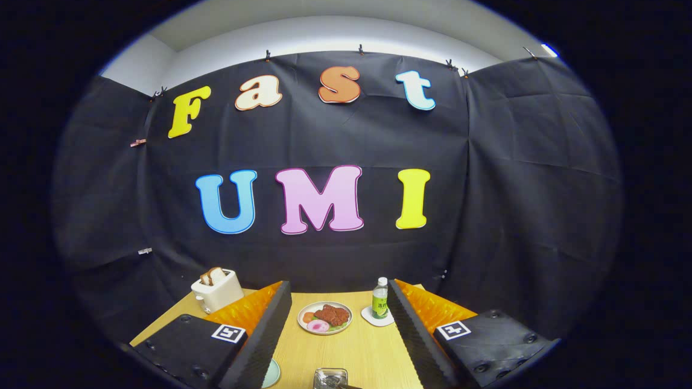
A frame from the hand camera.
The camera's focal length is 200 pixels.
Prompt: When you look at this photo, can you tell me which of the two, point (340, 192) or the white coaster at (377, 322), is positioned farther away from the camera that took it?
Response: Point (340, 192)

Prompt: Which of these is closer to the viewer: point (424, 72) or the toaster at (217, 289)?
Response: The toaster at (217, 289)

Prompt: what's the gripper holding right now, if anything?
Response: the gripper isn't holding anything.

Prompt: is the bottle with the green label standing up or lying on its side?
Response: standing upright

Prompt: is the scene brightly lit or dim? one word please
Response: bright

